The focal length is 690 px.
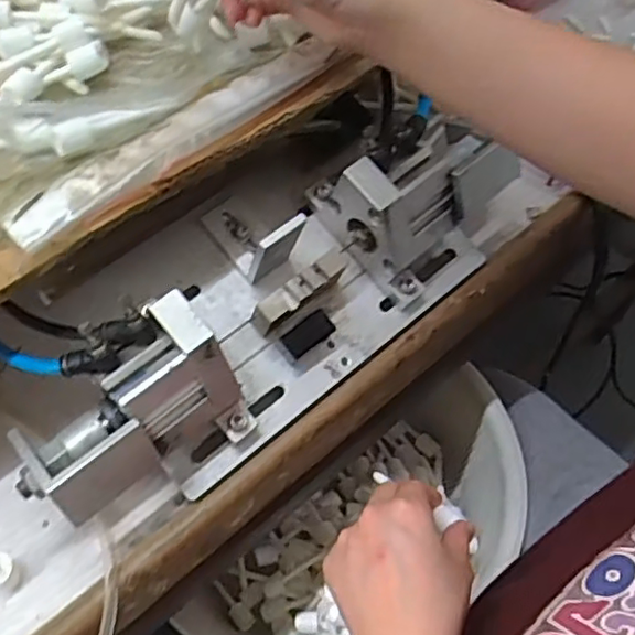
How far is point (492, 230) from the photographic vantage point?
56.7 cm

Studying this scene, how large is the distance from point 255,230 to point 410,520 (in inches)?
9.10

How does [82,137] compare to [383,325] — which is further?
[383,325]

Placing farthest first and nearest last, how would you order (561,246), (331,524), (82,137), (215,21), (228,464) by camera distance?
(331,524), (561,246), (215,21), (228,464), (82,137)

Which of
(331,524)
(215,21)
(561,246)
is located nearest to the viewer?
(215,21)

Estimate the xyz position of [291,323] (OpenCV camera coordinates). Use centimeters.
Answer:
(-1.9, 0.4, 48.1)

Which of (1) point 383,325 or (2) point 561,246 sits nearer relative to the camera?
(1) point 383,325

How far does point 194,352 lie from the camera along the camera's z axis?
1.286 ft

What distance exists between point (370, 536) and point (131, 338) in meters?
0.176

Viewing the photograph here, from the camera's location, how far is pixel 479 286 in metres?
0.536

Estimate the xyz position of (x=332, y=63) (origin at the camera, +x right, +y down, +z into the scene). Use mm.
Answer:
(8, -163, 451)

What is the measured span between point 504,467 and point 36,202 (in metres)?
0.462

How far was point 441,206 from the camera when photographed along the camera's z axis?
1.597 feet

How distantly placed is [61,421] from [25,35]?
0.259 m

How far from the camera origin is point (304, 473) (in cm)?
49.6

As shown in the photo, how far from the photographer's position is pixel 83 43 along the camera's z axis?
442 millimetres

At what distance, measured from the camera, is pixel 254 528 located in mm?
487

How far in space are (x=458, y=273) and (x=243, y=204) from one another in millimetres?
168

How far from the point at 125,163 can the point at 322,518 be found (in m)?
0.421

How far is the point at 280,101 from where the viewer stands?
440 mm

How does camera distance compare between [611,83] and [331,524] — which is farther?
[331,524]

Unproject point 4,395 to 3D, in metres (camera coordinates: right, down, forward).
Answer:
(-0.228, 0.057, 0.484)

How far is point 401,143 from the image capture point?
0.478 meters
